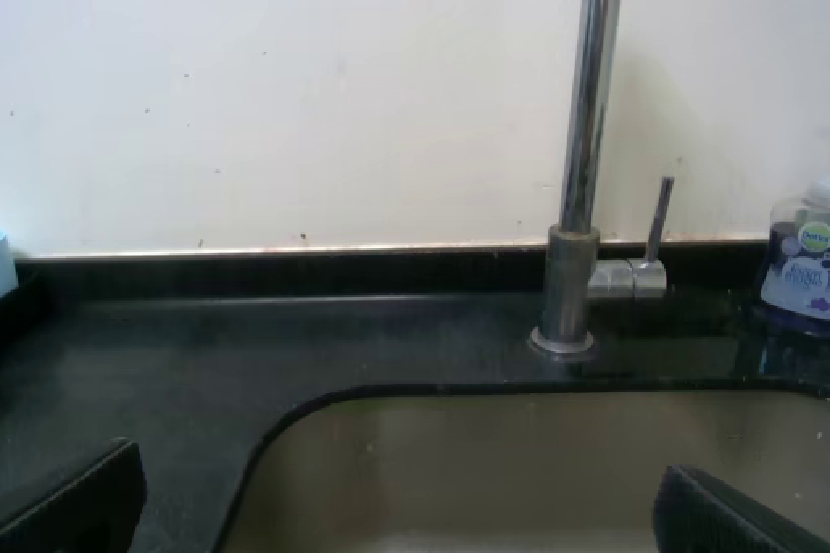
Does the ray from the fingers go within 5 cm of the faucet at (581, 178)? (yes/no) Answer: No.
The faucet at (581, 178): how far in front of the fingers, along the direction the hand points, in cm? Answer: 29.3 cm from the fingertips.
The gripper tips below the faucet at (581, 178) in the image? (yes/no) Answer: Yes.
